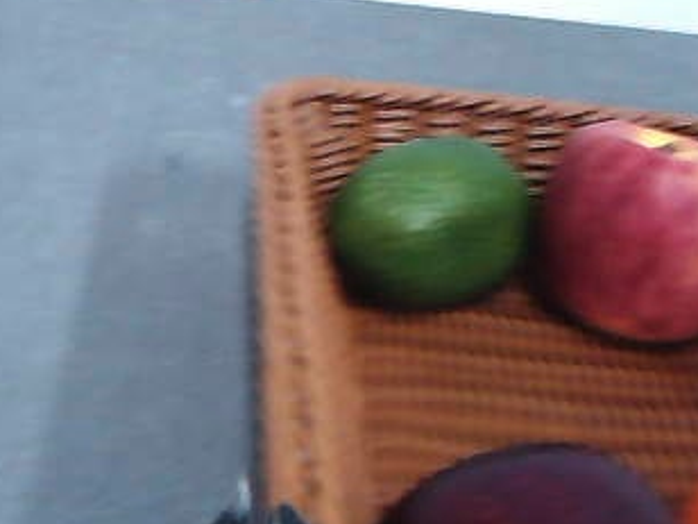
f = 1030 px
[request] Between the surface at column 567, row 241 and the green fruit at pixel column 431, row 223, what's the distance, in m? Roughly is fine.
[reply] 0.05 meters
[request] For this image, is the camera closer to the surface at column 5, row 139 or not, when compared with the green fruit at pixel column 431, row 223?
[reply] no
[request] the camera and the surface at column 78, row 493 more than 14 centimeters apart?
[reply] yes
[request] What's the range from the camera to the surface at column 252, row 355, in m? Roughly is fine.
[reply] 0.35 meters
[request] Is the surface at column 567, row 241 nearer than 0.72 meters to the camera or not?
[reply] yes
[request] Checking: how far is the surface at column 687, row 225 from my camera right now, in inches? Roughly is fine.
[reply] 13 inches
